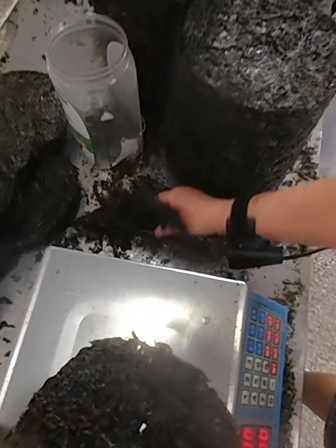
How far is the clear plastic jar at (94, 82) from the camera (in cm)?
55.7
